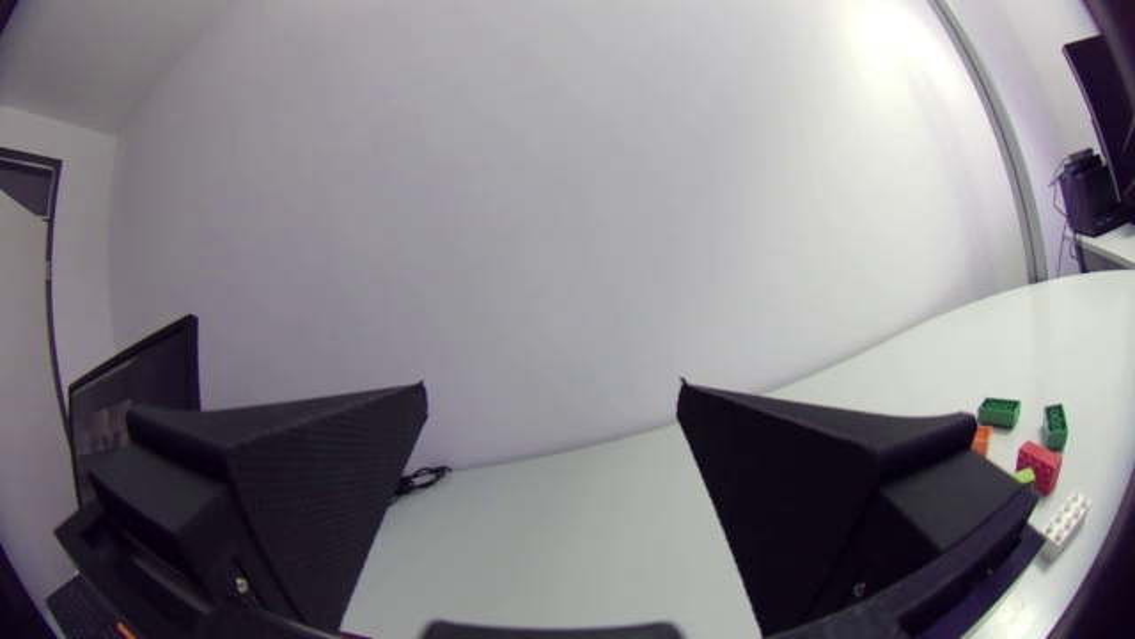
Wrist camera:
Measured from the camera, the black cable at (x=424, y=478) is 30.8 inches away.
